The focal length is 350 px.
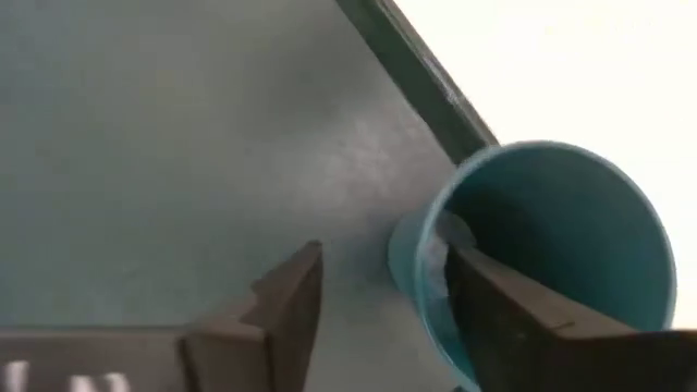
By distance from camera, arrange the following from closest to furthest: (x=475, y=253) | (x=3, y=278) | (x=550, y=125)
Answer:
(x=475, y=253)
(x=3, y=278)
(x=550, y=125)

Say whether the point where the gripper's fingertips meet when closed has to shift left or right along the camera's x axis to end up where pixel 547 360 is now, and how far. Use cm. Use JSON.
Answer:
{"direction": "right", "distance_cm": 2.2}

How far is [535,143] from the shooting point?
0.114m

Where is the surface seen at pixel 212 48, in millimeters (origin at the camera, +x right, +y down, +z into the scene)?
(-84, -90, 212)

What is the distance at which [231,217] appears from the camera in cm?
20.4

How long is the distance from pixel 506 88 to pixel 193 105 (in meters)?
0.197

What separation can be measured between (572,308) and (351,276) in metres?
0.151

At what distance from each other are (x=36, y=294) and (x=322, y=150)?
0.568 feet

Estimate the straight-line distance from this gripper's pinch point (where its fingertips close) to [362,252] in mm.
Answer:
102

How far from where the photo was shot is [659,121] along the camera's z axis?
244 mm

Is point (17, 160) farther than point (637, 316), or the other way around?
point (17, 160)

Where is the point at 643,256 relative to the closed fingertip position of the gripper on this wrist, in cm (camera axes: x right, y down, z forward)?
(8.4, 0.0, 0.7)

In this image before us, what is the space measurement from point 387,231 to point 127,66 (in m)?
0.180

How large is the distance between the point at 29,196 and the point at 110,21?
11.0cm

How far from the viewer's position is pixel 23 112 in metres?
0.197

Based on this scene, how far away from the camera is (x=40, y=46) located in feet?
0.660

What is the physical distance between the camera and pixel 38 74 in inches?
7.86

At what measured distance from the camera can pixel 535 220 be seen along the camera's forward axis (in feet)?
0.525

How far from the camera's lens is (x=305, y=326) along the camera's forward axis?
8.1 cm

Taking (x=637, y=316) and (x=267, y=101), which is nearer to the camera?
(x=637, y=316)

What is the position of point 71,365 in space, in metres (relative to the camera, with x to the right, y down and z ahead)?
(-0.028, 0.017, 0.035)

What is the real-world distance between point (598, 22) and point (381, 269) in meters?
0.229

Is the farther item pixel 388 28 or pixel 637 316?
pixel 388 28

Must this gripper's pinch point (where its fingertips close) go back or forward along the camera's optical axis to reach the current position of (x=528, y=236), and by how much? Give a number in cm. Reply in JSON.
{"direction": "forward", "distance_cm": 6.1}

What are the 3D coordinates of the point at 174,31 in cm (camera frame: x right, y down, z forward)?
(-10.6, -10.0, 21.1)

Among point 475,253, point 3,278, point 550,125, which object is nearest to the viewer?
point 475,253

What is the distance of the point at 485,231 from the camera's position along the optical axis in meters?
0.201
